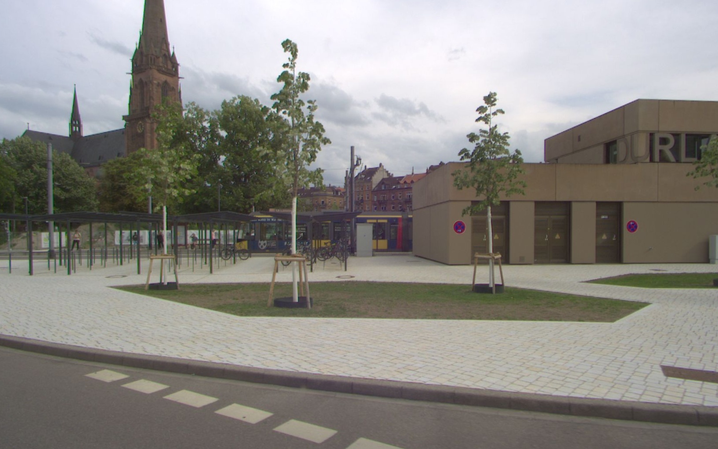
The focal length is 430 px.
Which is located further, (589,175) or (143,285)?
(589,175)

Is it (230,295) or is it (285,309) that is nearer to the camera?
(285,309)

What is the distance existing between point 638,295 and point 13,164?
270ft

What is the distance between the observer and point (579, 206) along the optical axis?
1994 cm

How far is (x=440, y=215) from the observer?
21.4 meters

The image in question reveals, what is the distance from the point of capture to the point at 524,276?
16004mm

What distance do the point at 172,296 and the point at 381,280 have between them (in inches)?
290

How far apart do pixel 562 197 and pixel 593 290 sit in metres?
8.54

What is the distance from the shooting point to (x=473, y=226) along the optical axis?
20.0 m

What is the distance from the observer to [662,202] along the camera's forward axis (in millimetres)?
20229

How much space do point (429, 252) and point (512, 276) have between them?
25.2 feet

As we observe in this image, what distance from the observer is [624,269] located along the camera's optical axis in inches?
714

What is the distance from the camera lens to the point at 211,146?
60.3m

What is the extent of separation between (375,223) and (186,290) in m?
19.8

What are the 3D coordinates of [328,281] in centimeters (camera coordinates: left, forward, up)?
(113, 1593, -204)

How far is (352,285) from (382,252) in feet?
54.8

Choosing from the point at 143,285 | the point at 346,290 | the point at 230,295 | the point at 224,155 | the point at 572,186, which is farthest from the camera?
the point at 224,155

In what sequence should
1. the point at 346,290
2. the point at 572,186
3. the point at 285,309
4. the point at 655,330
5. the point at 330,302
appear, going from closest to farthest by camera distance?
the point at 655,330 < the point at 285,309 < the point at 330,302 < the point at 346,290 < the point at 572,186

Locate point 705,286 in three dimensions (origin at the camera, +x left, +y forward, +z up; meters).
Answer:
(-10.92, 13.35, -1.89)

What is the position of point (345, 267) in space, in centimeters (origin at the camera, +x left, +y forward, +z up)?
(59, 1903, -184)

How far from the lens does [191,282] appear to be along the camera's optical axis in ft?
51.9

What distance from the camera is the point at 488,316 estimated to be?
847 centimetres
